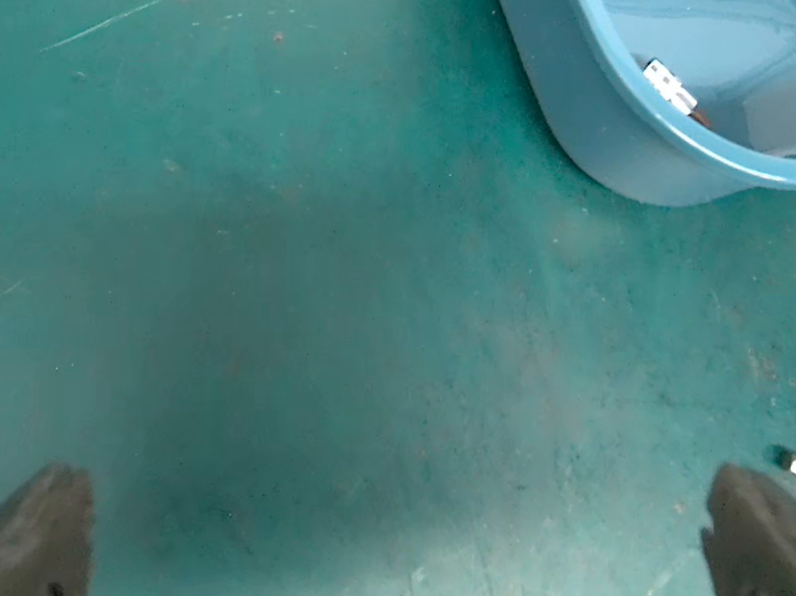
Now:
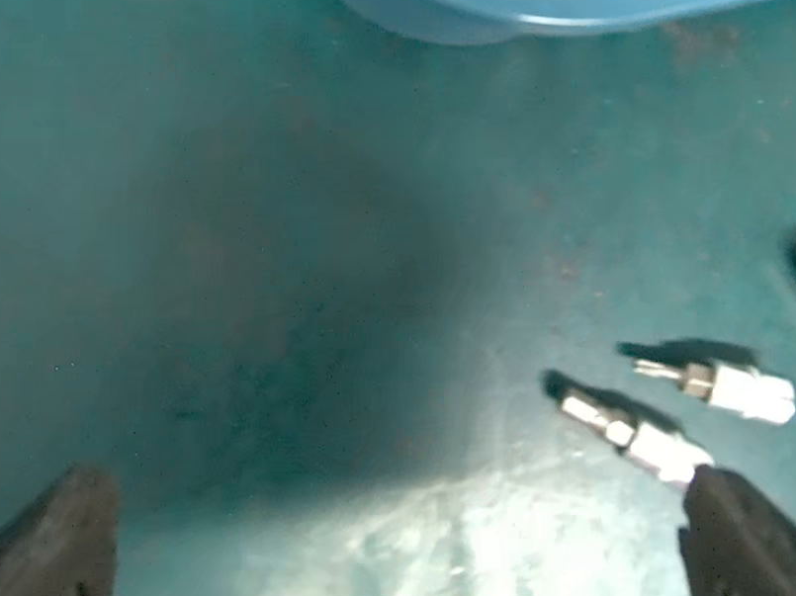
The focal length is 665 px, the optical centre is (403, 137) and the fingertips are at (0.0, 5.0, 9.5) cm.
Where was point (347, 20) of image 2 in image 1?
[591, 192]
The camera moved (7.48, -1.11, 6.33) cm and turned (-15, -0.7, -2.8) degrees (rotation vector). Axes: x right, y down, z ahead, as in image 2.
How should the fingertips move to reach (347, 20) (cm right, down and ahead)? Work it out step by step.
Same point in image 1: (591, 192)
Lens distortion: small
Without the rotation = (591, 192) rotated by (15, 0.7, 2.8) degrees = (603, 26)
Disparity in x = 603 - 347 = 256 px
Pixels from centre = 603 - 403 = 200 px
Depth = (focal length * move right - pixels from centre * move ahead) / disparity = (665 * 7.48 - 200 * 6.33) / 256 = (4974.2 - 1266) / 256 = 3708.2 / 256 = 14.5 cm
Right of the camera: about -1.2 cm
Down from the camera: about -2.4 cm
Offset = (right, down, depth) - fingertips = (-1.2, -2.4, 14.5) - (0.0, 5.0, 9.5) = (-1.2, -7.4, 5.0) cm
Is that point where the fingertips would close? no
